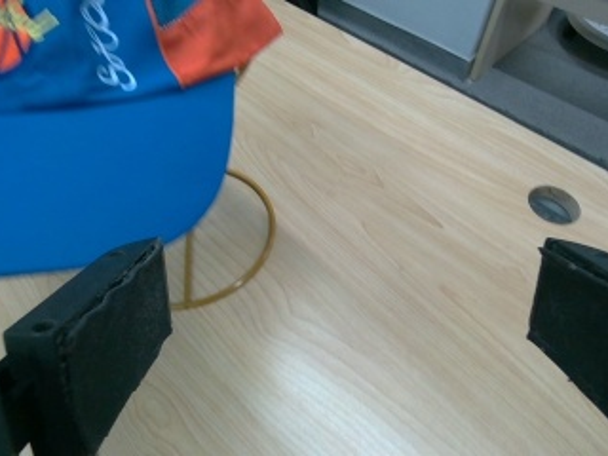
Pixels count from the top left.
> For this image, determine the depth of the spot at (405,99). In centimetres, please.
Roughly 50 centimetres.
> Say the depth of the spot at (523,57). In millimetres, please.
Estimated at 1620 millimetres.
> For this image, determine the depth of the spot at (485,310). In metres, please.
It's roughly 0.34 metres from the lens.
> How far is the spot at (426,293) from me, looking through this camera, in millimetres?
Around 348 millimetres.
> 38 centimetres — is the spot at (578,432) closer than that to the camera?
yep
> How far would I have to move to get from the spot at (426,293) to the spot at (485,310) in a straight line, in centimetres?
5 centimetres or so.
